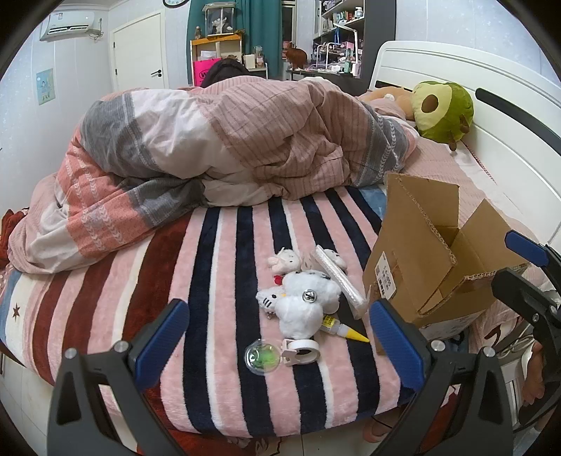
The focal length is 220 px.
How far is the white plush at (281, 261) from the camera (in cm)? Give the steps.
Physical size ≈ 4.9 cm
Opposite edges: (268, 265), (299, 256)
Apparent size = sqrt((299 - 268)^2 + (265 - 256)^2) = 32 px
Depth = focal length * physical size / apparent size = 220 * 4.9 / 32 = 33.7 cm
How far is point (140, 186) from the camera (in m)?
0.353
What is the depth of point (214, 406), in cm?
18.9
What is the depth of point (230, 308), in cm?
28.7
